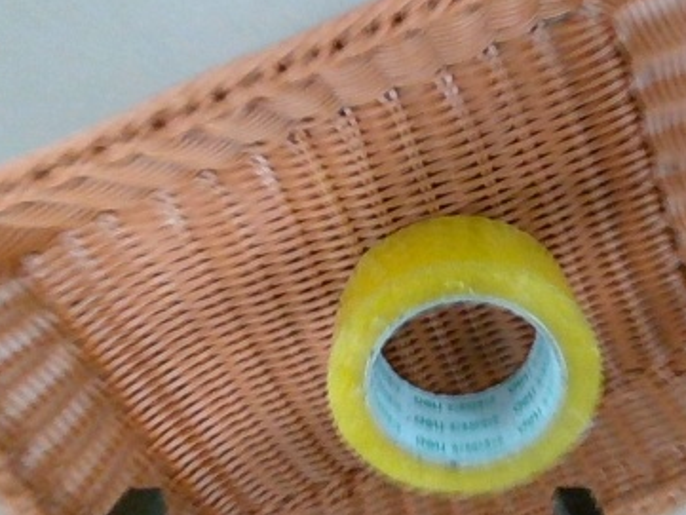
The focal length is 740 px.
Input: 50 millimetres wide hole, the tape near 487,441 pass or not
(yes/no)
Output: No.
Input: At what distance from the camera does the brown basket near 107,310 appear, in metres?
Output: 0.340 metres.
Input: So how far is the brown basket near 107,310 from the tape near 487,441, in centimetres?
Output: 18.3 centimetres.
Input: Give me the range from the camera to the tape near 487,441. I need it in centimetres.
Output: 32.1 centimetres.
